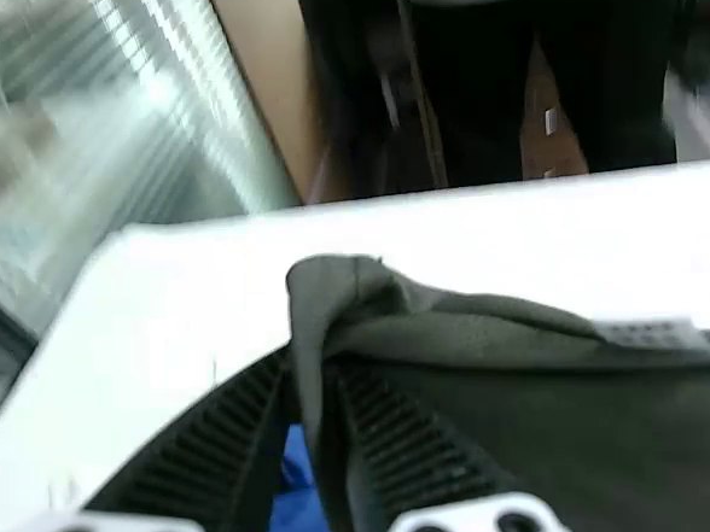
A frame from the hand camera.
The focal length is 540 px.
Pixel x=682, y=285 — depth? 453mm.
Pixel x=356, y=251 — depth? 574mm.
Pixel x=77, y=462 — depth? 472mm.
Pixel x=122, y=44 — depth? 952mm.
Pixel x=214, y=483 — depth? 85mm.
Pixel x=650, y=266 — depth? 474mm.
